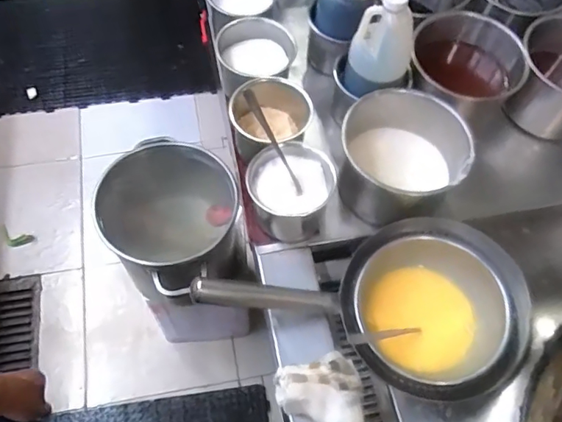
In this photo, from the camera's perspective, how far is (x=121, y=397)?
1.336m

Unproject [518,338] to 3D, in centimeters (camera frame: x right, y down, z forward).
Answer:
(29.6, 15.9, 64.4)

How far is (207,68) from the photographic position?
1.897 metres

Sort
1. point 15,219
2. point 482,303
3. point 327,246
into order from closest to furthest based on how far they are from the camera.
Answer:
1. point 482,303
2. point 327,246
3. point 15,219

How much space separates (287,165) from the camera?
72.0 cm

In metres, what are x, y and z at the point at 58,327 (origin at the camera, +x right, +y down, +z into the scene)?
(-0.612, 0.320, 1.402)

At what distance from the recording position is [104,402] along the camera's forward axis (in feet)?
4.342

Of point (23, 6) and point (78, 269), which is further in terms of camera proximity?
point (23, 6)

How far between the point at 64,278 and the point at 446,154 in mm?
1135

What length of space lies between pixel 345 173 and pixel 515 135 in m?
0.309

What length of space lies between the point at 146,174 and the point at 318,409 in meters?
0.609

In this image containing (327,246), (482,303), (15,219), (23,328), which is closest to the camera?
(482,303)

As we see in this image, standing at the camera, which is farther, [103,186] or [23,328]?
[23,328]

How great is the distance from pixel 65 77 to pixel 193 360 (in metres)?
1.185

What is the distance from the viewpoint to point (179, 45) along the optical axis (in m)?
1.862

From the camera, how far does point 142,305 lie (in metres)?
1.433

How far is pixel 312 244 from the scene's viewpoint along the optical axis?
2.444ft

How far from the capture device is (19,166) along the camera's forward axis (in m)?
1.577

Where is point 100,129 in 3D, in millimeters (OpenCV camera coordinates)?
(-611, -276, 1736)

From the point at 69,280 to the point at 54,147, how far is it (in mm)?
487

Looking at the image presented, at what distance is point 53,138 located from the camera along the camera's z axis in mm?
1718

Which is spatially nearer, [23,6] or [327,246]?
[327,246]

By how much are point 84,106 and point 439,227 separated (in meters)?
1.445
